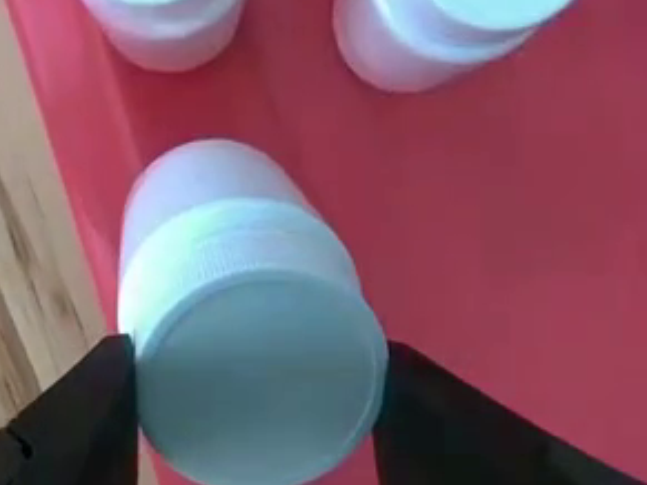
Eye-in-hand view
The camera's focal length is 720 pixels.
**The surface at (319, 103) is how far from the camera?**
Approximately 8 in.

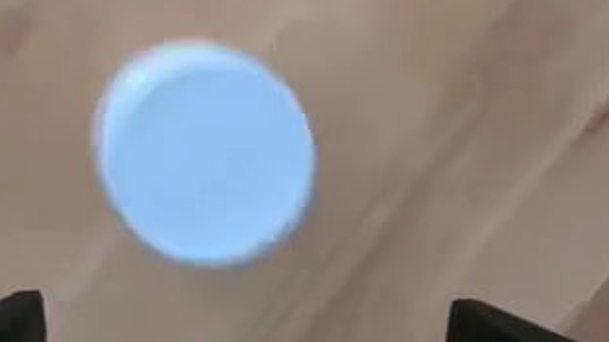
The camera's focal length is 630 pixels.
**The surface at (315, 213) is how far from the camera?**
Approximately 7 in.

